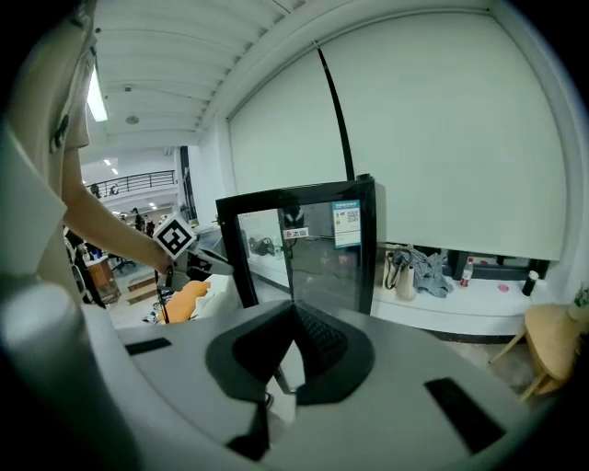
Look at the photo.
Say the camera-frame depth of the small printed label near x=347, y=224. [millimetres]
320
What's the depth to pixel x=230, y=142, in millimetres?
1903
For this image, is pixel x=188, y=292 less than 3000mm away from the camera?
yep
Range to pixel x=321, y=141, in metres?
1.022
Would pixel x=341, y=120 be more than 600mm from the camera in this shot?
yep
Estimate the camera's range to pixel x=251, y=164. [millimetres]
1670
